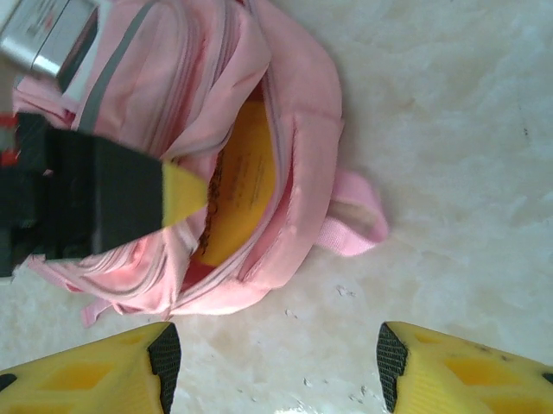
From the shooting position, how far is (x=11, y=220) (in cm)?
12.7

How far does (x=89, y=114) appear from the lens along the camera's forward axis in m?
0.212

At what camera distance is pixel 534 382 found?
0.060m

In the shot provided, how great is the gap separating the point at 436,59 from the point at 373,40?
0.193ft

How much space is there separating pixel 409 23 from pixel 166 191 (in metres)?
0.239

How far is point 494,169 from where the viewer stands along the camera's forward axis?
22.6 cm

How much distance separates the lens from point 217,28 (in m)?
0.222

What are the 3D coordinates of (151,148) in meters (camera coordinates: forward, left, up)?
(0.217, 0.080, 0.040)

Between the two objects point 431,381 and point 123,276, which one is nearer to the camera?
point 431,381

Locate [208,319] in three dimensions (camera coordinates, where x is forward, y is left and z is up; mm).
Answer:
(330, 66, -106)

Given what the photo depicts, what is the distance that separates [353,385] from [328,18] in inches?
12.50

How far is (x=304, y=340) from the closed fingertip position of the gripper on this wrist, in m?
0.195

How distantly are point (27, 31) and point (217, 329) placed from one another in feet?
0.866

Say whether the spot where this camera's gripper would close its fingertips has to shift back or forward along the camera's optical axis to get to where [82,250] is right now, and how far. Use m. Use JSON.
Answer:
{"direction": "forward", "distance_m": 0.071}

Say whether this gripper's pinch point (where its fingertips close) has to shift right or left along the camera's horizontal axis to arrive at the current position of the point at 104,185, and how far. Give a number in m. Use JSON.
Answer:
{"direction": "left", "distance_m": 0.082}

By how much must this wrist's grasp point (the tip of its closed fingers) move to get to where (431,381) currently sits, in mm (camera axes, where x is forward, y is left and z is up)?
(-31, -28, 3)

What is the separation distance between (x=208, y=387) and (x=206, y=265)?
5.48 inches

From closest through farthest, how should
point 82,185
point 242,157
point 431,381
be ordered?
point 431,381, point 82,185, point 242,157

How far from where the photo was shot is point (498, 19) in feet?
0.789

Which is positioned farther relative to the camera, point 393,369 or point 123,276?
point 123,276

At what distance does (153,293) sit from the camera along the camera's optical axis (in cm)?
23.2

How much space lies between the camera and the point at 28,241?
14.5cm

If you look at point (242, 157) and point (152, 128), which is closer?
point (152, 128)

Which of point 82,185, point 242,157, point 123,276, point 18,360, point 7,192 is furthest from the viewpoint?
point 18,360

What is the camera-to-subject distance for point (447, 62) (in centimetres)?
25.4

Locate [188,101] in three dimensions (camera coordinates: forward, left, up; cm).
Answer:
(22.4, 5.8, 7.2)

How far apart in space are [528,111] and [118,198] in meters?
0.256
